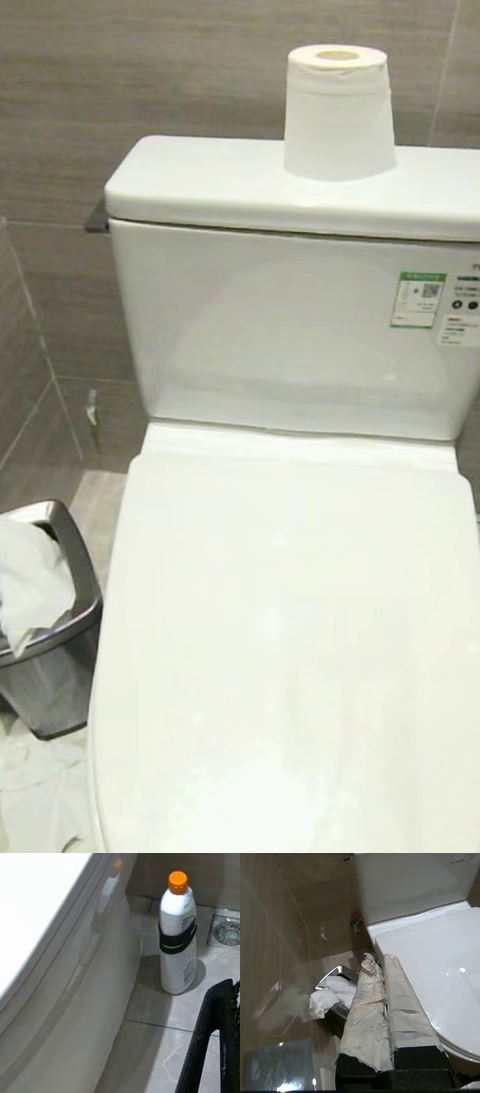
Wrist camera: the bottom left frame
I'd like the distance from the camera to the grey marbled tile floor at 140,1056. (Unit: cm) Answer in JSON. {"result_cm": 76.6}
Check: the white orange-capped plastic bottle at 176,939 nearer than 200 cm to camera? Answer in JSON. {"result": true}
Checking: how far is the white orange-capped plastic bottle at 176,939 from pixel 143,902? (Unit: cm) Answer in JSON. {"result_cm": 30.2}
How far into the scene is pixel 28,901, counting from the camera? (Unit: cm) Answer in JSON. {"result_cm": 43.3}
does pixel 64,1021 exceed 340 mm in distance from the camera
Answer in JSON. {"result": true}
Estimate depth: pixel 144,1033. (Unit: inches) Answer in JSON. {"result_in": 31.3}
